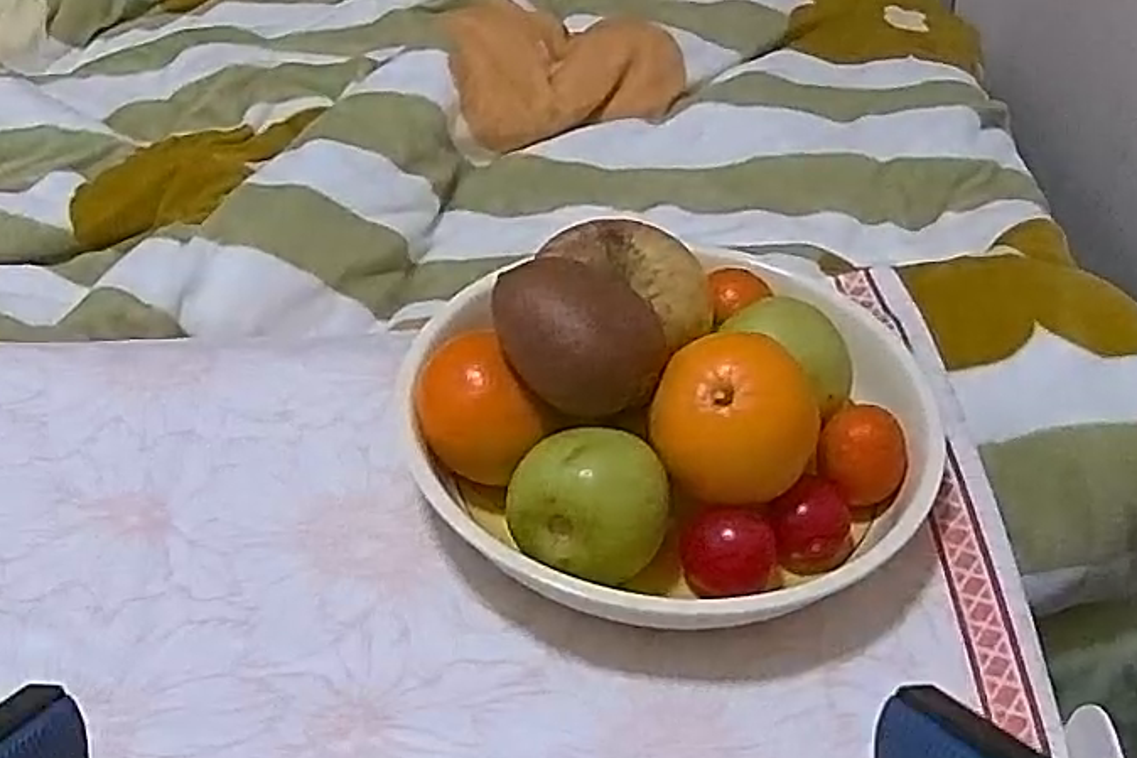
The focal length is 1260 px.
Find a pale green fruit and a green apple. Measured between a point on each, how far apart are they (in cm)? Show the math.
Pale green fruit: at (800, 341), depth ≈ 44.8 cm
Green apple: at (591, 502), depth ≈ 39.6 cm
Difference in the image plane ≈ 9.8 cm
Depth difference = 44.8 - 39.6 = 5.2 cm
Distance = √(difference in the image plane² + depth difference²) = √(9.8² + 5.2²) = 11.1 cm
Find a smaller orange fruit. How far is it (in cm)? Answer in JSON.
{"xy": [864, 451], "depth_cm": 42.7}
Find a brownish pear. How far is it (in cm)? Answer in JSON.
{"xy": [650, 264], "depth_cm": 46.2}
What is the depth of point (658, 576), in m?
0.424
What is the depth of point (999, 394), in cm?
64.5
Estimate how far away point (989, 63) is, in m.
1.350
